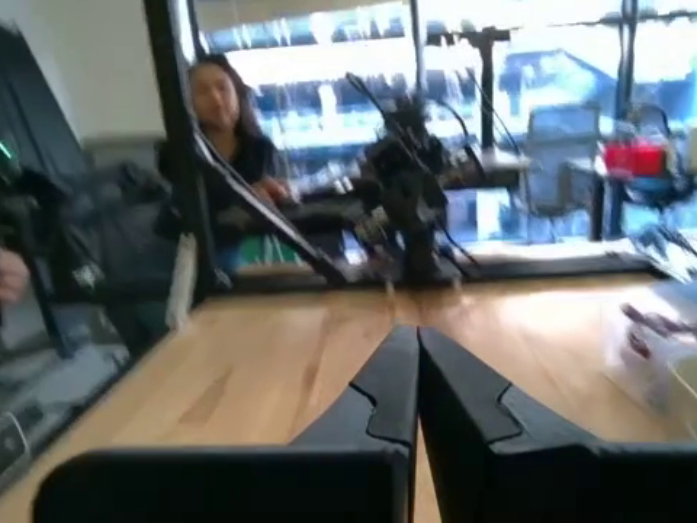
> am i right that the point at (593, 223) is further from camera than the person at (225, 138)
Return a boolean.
true
